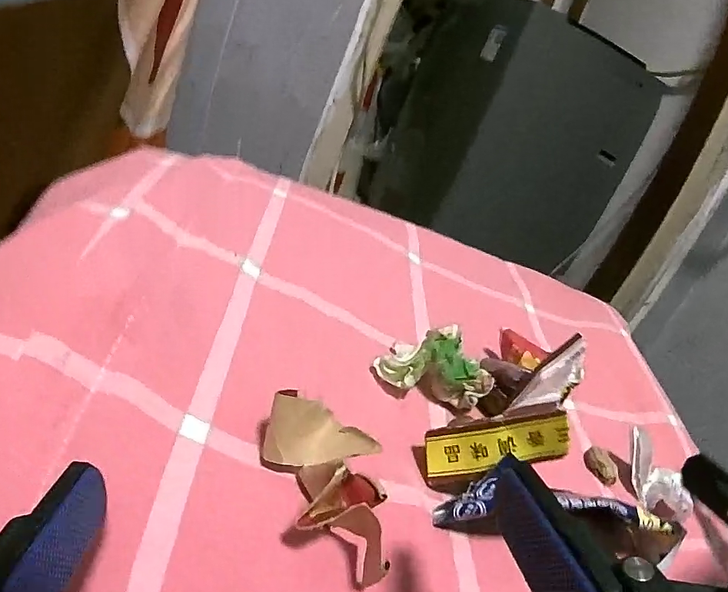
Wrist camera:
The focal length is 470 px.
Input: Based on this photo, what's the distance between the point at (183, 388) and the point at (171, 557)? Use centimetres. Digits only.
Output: 6.2
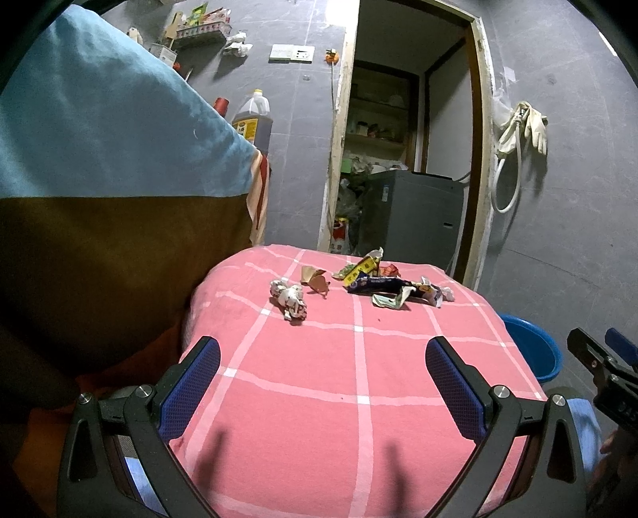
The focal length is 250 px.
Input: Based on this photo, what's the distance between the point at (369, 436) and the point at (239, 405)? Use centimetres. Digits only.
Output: 9.1
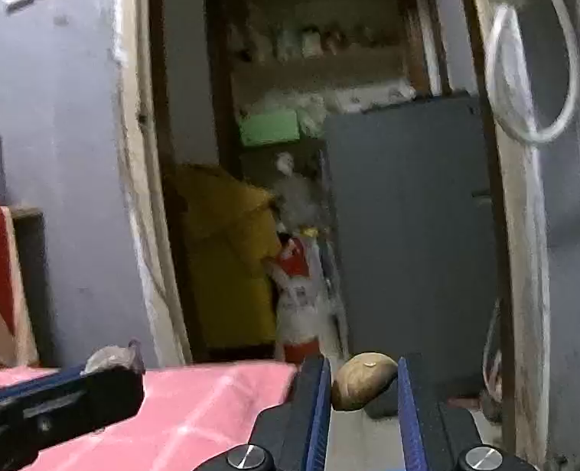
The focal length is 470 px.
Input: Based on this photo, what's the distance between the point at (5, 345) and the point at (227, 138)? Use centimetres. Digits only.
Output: 147.8
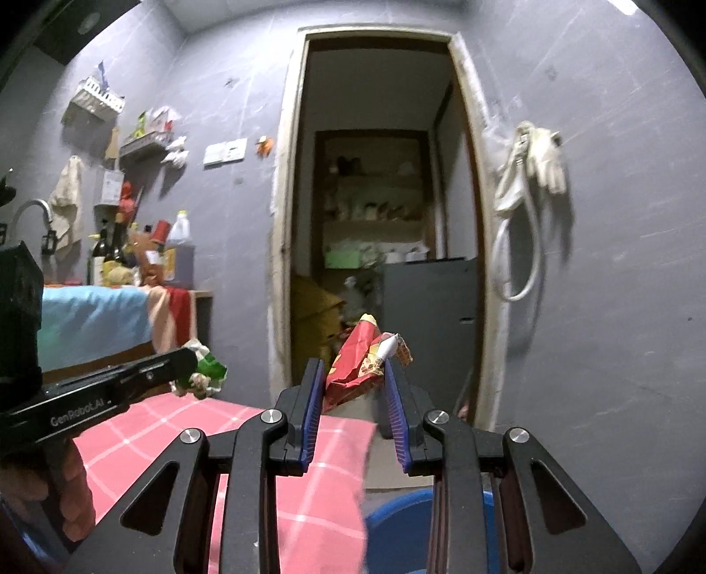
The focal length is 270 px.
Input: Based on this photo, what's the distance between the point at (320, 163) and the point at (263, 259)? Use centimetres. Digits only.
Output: 154.6
